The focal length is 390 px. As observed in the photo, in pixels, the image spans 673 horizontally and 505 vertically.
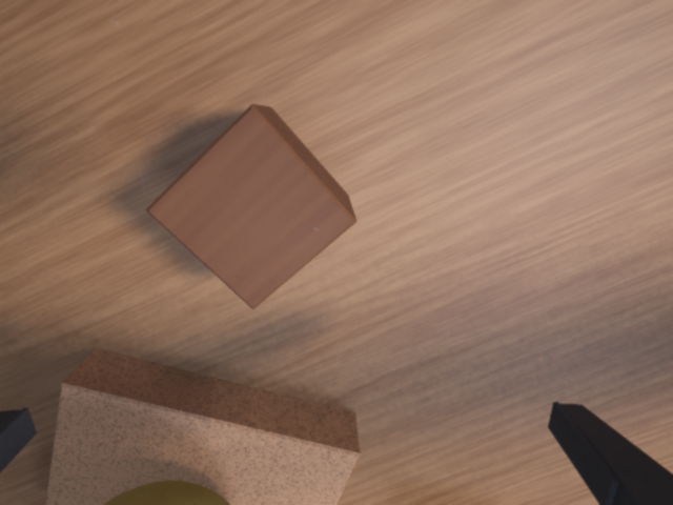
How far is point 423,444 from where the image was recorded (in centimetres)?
17.4

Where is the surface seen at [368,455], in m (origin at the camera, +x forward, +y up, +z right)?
(0.175, -0.091, 0.014)

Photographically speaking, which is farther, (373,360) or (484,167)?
(373,360)

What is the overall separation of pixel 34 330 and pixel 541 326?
198mm

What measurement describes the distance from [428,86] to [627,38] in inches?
2.50

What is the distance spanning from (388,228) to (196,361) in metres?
0.09

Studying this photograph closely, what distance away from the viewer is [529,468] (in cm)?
18.1

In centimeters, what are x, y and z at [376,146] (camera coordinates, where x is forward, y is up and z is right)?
(13.1, 3.5, 1.4)

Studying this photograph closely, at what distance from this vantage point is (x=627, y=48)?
0.406 feet

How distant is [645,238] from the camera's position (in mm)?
145

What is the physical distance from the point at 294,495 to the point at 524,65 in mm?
173

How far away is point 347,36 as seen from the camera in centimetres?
12.0

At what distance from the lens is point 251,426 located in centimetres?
14.1

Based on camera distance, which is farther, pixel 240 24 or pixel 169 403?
pixel 169 403

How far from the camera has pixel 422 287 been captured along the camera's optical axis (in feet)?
0.49

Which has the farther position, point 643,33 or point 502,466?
point 502,466

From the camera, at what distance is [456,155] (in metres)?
0.13
